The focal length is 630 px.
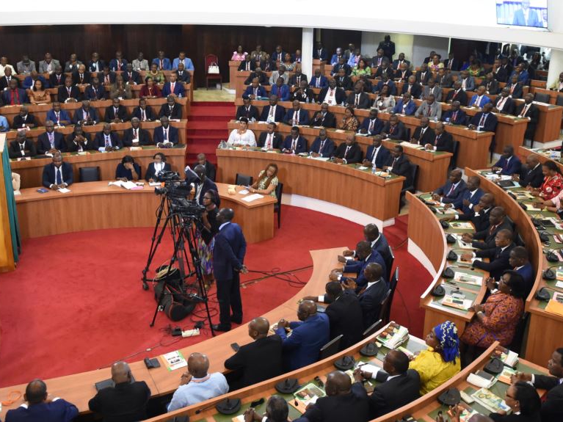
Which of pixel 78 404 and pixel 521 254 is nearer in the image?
pixel 78 404

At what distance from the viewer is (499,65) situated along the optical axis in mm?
18118

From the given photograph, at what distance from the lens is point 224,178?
14184 mm

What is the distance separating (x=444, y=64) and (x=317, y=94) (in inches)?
226

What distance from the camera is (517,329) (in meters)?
7.23

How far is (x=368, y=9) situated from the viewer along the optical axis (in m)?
18.2

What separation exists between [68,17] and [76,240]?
7945mm

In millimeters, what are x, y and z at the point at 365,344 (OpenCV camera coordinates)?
(862, 1375, 6493)

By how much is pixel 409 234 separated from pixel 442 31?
768 cm

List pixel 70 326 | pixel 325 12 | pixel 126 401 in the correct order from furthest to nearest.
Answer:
pixel 325 12 → pixel 70 326 → pixel 126 401

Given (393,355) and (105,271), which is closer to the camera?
(393,355)

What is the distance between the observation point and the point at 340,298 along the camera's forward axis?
708cm

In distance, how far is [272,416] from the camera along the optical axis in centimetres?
486

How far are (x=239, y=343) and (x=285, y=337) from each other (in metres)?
0.56

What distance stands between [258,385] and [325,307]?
209 cm

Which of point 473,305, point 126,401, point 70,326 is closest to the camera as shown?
point 126,401

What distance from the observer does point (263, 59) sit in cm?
1936

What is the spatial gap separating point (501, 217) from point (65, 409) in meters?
6.40

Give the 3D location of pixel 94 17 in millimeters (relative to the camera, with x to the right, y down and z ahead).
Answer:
(-5100, -5282, 17222)

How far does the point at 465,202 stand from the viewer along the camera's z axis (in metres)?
10.4

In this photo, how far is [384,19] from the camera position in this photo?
17.4m

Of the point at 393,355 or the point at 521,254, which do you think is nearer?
the point at 393,355

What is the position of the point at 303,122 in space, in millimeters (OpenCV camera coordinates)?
(524, -2091, 14983)
